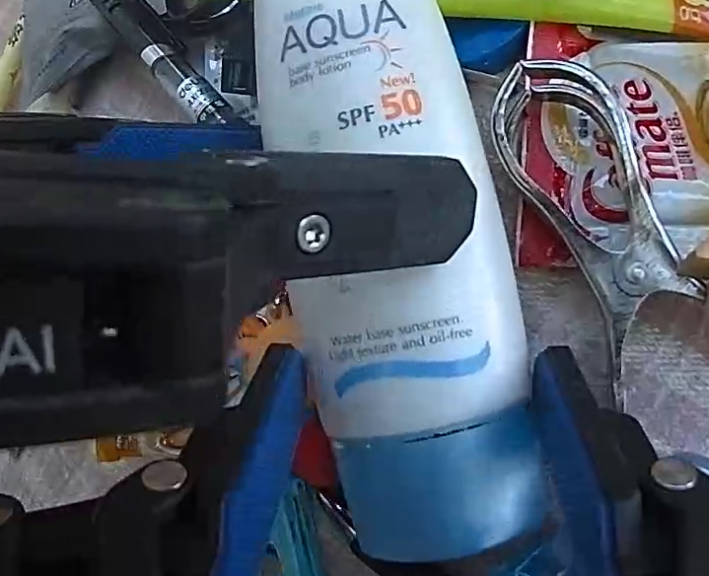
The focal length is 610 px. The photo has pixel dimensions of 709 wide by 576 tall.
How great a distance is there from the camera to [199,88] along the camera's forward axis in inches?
6.40

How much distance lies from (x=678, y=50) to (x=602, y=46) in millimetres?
20

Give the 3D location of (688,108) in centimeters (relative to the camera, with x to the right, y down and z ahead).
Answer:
(7.3, -3.8, 11.4)

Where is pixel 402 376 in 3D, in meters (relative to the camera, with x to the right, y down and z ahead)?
(0.008, 0.016, 0.108)

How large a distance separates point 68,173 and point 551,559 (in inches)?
3.93

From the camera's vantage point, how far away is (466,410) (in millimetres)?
106

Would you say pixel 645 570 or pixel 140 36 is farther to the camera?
pixel 140 36

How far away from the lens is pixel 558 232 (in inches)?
5.19

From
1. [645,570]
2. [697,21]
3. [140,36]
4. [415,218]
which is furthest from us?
[140,36]

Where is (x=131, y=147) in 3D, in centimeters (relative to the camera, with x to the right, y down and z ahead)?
(-4.6, -2.7, 11.7)

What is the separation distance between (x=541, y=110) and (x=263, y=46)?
2.55 inches

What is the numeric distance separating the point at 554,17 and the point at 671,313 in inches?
2.88

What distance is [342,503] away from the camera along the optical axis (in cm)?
14.4

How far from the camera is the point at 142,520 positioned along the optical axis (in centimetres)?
7.3

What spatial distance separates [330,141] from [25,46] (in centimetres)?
18.2

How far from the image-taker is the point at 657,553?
65 millimetres

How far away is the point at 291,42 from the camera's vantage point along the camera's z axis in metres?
0.115

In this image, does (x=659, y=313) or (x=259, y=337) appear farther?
(x=259, y=337)

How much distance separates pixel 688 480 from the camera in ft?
0.236

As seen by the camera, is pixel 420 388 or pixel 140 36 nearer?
pixel 420 388

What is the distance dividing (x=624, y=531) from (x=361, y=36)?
96 millimetres

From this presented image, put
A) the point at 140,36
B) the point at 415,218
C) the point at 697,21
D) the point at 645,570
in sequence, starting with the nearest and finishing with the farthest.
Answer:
the point at 645,570 < the point at 415,218 < the point at 697,21 < the point at 140,36

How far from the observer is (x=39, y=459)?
0.201 m
